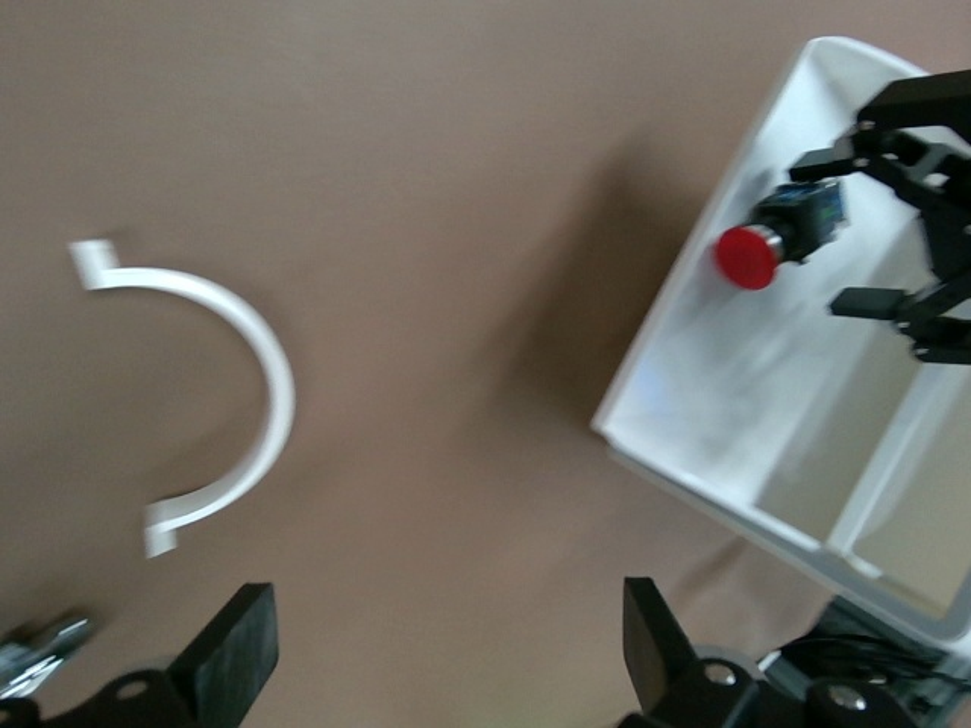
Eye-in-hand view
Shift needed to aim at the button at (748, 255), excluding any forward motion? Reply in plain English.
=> You'd go 0.170 m right and 0.116 m up.
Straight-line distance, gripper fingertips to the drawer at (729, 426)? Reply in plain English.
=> roughly 0.334 m
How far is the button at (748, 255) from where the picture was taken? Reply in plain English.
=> Its depth is about 0.362 m.
